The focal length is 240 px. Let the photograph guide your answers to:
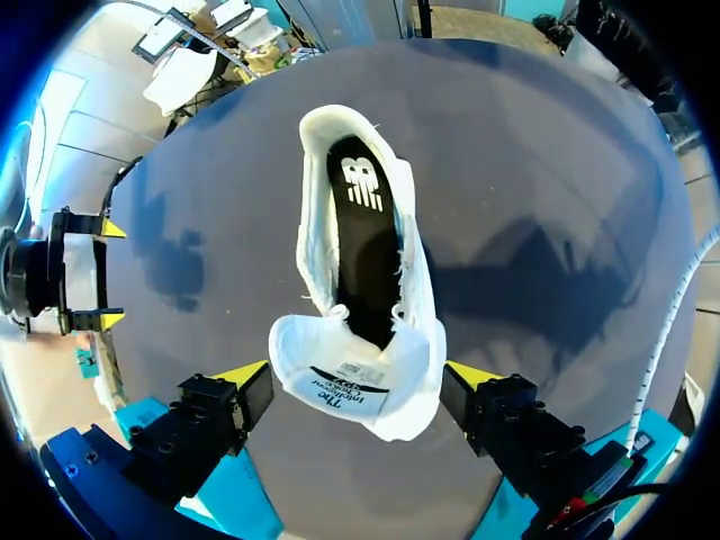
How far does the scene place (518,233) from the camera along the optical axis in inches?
7.98

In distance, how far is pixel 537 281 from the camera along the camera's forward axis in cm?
19.7

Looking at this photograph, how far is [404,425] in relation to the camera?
17.8 centimetres

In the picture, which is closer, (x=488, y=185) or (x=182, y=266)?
(x=488, y=185)

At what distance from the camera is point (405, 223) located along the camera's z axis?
0.510ft

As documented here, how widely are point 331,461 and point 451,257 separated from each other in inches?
12.07

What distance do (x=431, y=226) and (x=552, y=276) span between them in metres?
0.148

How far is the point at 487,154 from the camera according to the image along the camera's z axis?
20.8cm

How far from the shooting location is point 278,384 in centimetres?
27.0

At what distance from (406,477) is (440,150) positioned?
0.407 meters

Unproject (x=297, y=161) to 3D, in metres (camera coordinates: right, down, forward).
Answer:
(-0.075, -0.140, 0.263)

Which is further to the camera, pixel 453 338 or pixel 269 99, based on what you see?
pixel 269 99

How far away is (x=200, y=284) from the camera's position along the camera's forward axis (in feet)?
1.000

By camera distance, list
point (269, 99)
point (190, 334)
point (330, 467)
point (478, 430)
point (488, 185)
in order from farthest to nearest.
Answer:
point (190, 334) > point (269, 99) > point (330, 467) > point (488, 185) > point (478, 430)

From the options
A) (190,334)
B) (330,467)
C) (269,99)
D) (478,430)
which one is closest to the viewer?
(478,430)

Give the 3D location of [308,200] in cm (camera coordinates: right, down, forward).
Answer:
(-3.7, -5.6, 17.0)

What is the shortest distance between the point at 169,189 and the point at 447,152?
1.597 feet

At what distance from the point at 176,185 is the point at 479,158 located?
0.496 metres

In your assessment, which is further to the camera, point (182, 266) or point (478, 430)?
point (182, 266)

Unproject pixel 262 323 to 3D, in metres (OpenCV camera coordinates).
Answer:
(-0.118, 0.060, 0.274)

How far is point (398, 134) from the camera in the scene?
0.232 metres

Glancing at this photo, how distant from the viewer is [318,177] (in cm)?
17.4

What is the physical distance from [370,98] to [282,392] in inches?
15.38
